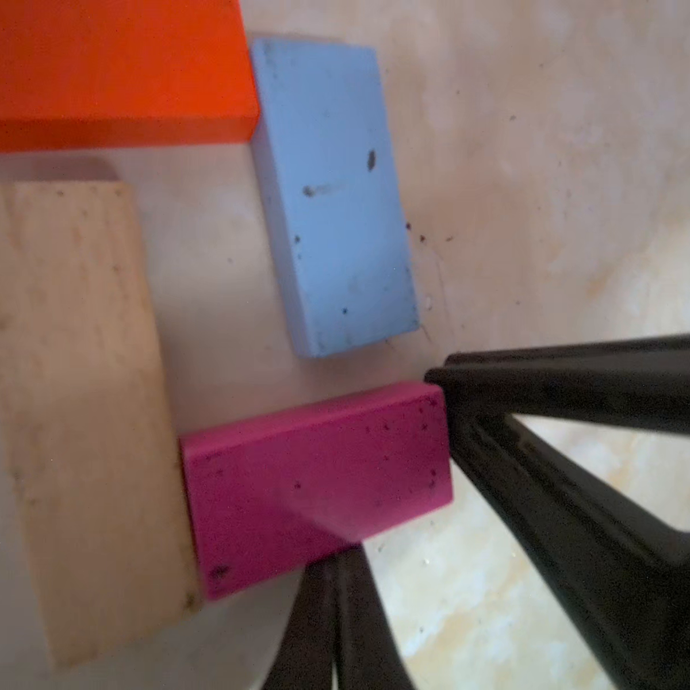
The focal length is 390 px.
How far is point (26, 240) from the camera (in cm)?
6.1
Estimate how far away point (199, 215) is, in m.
0.085
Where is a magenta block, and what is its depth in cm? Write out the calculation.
Position in the image: (313, 483)
Edge pixels: (191, 519), (450, 457)
Span in the image = sqrt((450 - 191)**2 + (519 - 457)**2) = 266 px
True span ~ 6.0 cm
Distance from the camera = focal length * true span / span in the image = 390 * 6.0 / 266 = 8.8 cm
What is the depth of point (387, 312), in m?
0.088
